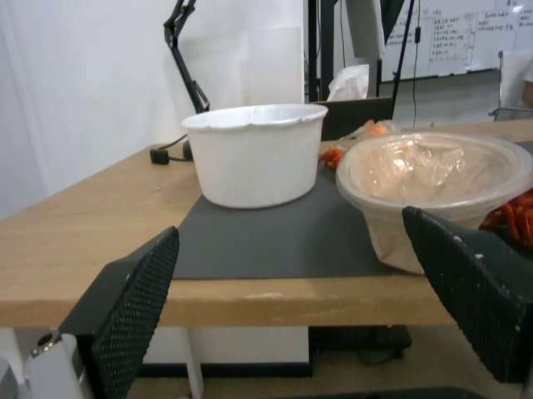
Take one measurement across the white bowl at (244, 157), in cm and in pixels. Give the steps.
Real size ≈ 18.2 cm
Opposite edges: (195, 161), (318, 152)
Size in pixels = √((318 - 195)² + (161 - 152)²) = 123 px
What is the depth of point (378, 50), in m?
1.230
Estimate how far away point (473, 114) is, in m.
2.638
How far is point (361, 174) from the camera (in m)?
0.277
